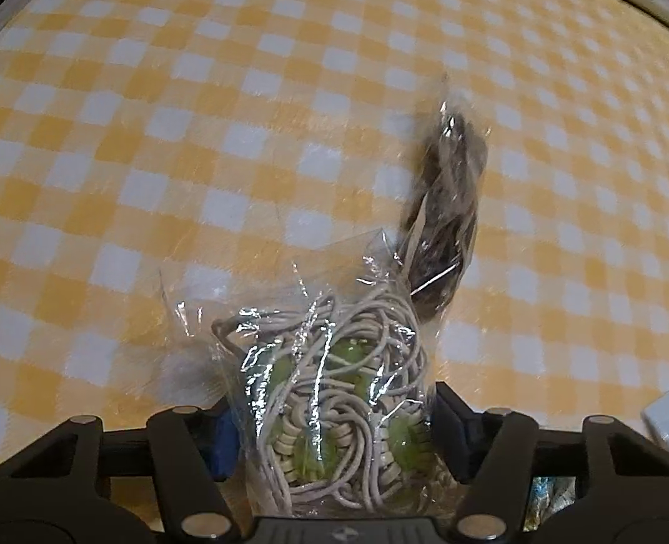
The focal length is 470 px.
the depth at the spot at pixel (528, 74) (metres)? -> 0.309 metres.
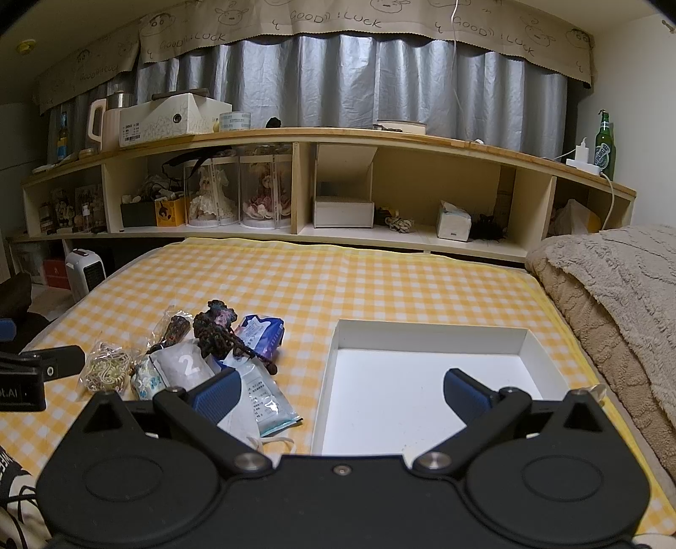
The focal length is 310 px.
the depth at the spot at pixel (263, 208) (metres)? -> 0.862 metres.
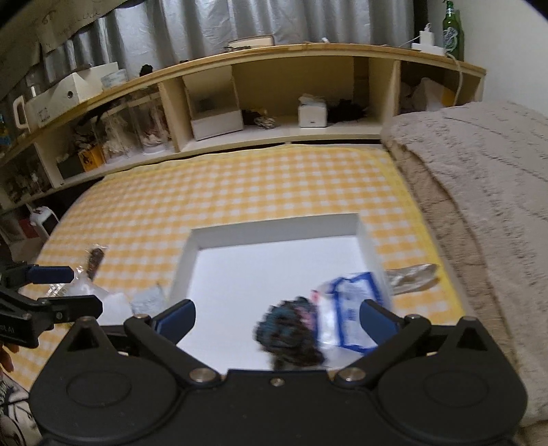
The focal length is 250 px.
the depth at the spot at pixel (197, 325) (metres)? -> 0.368 metres.
